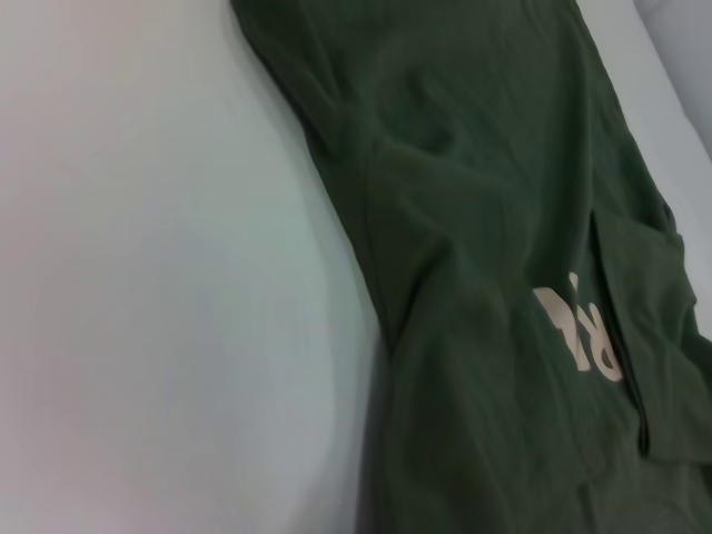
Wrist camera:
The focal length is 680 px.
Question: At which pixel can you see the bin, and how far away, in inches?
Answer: no bin in view

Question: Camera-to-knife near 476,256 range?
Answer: not in the image

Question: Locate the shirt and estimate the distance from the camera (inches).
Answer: 501,279, 13.7 inches

